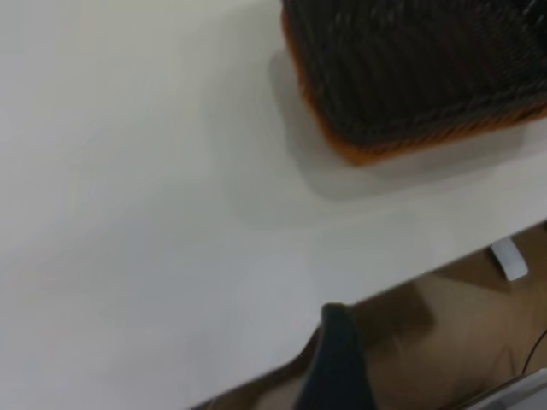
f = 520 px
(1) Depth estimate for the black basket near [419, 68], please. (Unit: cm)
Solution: 54.4 cm or so.
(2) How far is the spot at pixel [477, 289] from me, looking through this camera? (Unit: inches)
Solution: Roughly 54.6 in.
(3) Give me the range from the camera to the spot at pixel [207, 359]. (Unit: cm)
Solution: I'd say 47.6 cm.
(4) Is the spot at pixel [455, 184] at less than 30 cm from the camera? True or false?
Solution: False.
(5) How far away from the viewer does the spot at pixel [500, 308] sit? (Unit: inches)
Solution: That's 54.1 in.
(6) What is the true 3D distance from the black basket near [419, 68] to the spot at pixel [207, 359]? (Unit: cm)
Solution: Estimated: 35.8 cm.
